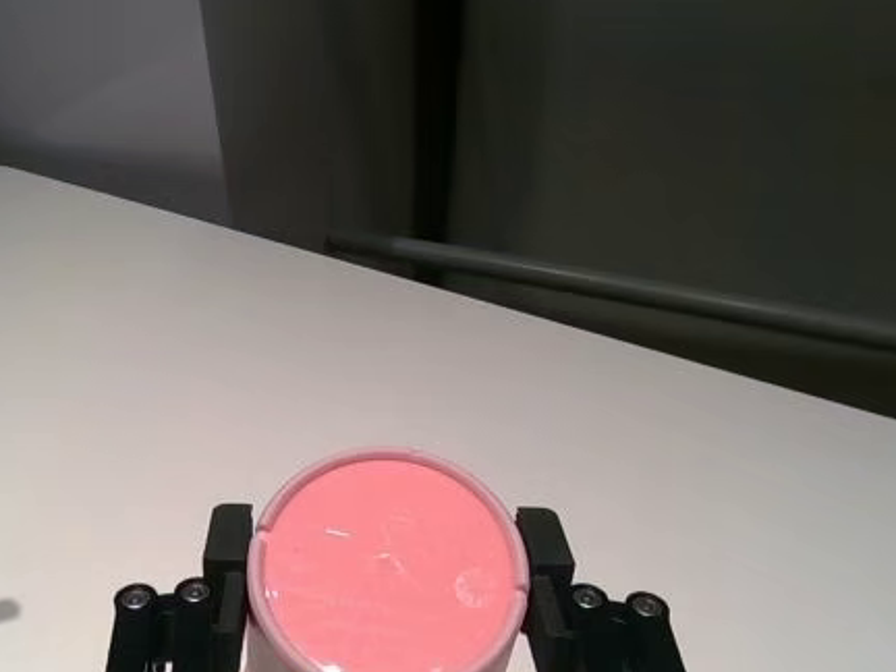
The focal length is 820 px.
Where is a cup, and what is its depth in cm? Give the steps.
Pixel: (384, 594)
Opposite edges: (247, 584), (527, 570)
Apparent span = √((527 - 247)² + (584 - 570)²) = 280 px
True span ≈ 5.3 cm
Distance from the camera = focal length · true span / apparent span = 820 · 5.3 / 280 = 15.5 cm
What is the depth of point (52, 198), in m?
0.646
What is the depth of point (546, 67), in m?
0.820
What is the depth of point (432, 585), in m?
0.153
